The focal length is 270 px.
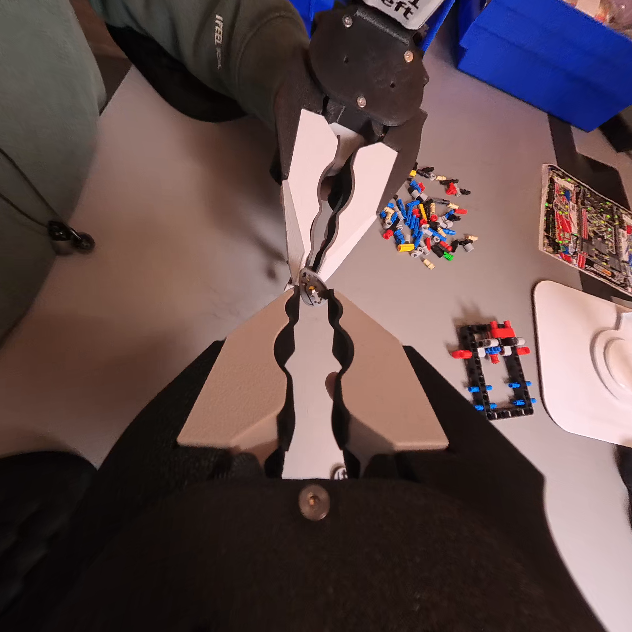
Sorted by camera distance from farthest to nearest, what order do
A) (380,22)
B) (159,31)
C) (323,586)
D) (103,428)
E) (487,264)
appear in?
(487,264) > (159,31) > (103,428) > (380,22) > (323,586)

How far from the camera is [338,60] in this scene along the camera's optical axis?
149mm

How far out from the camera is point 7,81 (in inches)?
5.75

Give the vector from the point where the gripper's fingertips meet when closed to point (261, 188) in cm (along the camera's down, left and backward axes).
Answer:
(-11.2, 5.3, -10.9)

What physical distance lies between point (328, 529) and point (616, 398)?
404 millimetres

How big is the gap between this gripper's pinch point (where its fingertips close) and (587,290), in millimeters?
385

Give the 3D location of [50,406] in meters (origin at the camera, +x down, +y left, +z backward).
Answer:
(0.058, 0.172, -0.171)

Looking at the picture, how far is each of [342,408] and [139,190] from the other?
0.261 m

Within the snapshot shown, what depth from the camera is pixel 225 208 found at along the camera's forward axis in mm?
245

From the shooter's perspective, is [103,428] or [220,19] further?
[220,19]

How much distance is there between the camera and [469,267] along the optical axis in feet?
0.972

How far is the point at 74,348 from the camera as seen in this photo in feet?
0.603

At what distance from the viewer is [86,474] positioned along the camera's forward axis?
15.8 centimetres

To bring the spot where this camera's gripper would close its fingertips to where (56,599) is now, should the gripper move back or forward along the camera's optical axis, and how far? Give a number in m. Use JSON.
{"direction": "back", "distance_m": 0.111}

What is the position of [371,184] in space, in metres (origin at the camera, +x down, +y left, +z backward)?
(-0.081, -0.034, -0.163)

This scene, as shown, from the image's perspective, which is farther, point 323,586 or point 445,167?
point 445,167

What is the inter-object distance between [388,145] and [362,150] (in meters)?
0.018

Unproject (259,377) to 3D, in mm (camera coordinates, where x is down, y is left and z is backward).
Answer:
(19, 17, -81)

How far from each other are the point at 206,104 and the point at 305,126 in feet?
0.586

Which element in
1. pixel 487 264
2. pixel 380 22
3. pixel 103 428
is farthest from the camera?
pixel 487 264

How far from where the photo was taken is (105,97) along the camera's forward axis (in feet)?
0.807

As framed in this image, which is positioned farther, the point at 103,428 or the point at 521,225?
the point at 521,225

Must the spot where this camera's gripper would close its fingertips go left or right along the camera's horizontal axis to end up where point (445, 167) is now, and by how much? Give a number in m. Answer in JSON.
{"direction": "right", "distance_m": 0.165}

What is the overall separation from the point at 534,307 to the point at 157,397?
1.220ft

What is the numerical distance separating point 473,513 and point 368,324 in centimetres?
6.6

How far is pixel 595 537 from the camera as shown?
23.6 centimetres

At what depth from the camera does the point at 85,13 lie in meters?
0.266
